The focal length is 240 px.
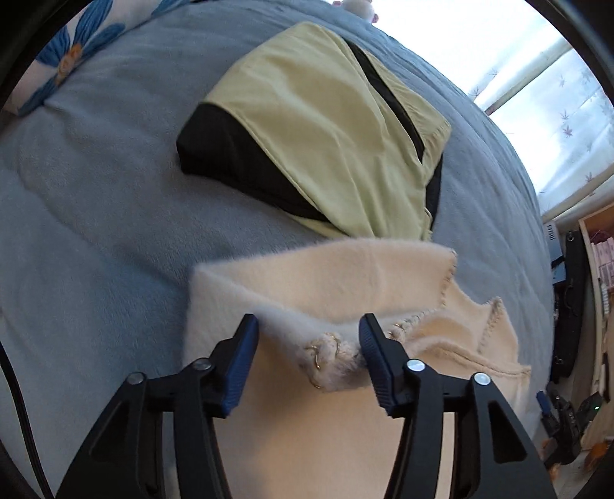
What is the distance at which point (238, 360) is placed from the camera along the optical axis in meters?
0.08

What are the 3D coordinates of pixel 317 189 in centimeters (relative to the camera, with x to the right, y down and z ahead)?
(1.0, -5.9, 19.2)

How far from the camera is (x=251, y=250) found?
17.5cm

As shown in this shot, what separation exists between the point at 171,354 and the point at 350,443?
0.16 metres

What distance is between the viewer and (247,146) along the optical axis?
0.535 feet

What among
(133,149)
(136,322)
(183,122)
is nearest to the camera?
(136,322)

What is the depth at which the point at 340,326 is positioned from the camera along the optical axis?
14.9 centimetres

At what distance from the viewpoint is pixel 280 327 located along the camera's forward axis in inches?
4.81

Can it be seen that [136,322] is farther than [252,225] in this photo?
No

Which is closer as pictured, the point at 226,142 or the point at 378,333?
the point at 378,333

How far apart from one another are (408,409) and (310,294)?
0.11m

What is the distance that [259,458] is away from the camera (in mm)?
122

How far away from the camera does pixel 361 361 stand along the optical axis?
0.343 feet

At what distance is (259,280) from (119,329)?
0.11m

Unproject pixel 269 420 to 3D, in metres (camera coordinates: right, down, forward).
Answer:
(-0.024, 0.110, 0.134)

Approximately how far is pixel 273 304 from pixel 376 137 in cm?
20.6

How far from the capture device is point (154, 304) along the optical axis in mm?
136

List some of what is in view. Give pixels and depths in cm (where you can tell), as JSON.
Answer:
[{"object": "grey-blue blanket", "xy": [88, 200]}, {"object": "cardigan", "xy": [329, 284], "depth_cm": 16.7}, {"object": "flower-print pillow", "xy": [65, 53]}]
